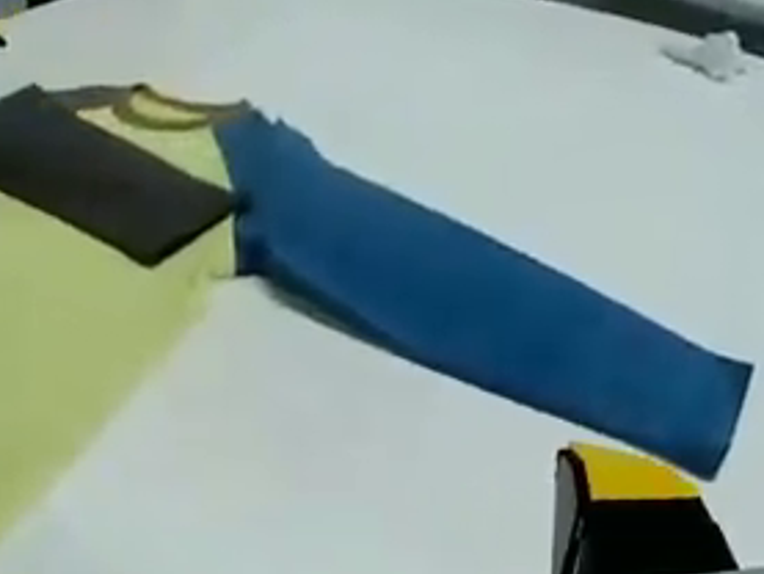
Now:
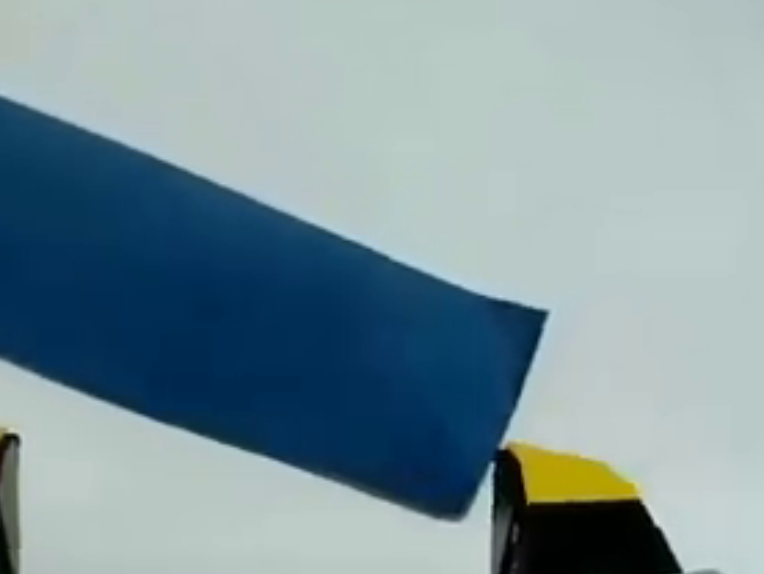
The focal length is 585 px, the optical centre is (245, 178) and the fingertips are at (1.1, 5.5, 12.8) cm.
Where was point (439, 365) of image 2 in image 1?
[686, 398]
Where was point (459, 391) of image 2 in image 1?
[698, 416]
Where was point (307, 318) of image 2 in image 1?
[606, 353]
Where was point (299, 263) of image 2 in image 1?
[591, 313]
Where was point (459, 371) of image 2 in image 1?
[698, 402]
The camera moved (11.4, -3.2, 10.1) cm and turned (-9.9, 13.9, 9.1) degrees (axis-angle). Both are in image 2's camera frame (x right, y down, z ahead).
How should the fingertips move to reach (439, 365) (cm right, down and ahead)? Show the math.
In image 1: (686, 398)
Lens distortion: too large to triangulate
Depth ≈ 18.8 cm
Right of the camera ≈ 6.7 cm
Down from the camera ≈ 6.5 cm
Offset = (right, down, depth) − fingertips = (6.7, 6.5, 18.8) − (1.1, 5.5, 12.8) = (5.6, 1.0, 6.0) cm
Between the fingers? no
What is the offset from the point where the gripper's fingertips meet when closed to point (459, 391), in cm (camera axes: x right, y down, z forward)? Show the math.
In image 1: (698, 416)
Lens distortion: too large to triangulate
Depth ≈ 18.0 cm
Right of the camera ≈ 7.2 cm
Down from the camera ≈ 7.2 cm
Offset = (right, down, depth) − fingertips = (7.2, 7.2, 18.0) − (1.1, 5.5, 12.8) = (6.1, 1.7, 5.2) cm
Between the fingers? no
